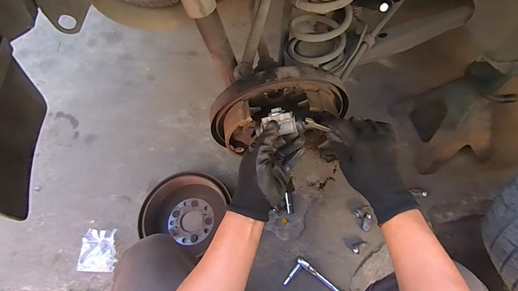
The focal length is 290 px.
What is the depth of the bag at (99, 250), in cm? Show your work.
Edge pixels: (96, 229), (96, 272)
Physical size ≈ 12.3 cm
Size in pixels = 272 − 229 = 43 px
Depth = focal length × physical size / size in pixels = 290 × 12.3 / 43 = 83.0 cm
